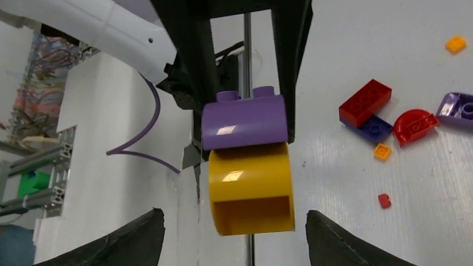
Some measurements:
Question: Taking the red half-round lego at (411, 127) as reference, does the purple lego at (234, 121) lie to the right or left of it in the picture?
(a) left (b) right
Answer: a

Question: In comparison to the purple lego at (234, 121), how is the red half-round lego at (411, 127) placed relative to the camera: farther or closer?
(a) closer (b) farther
Answer: b

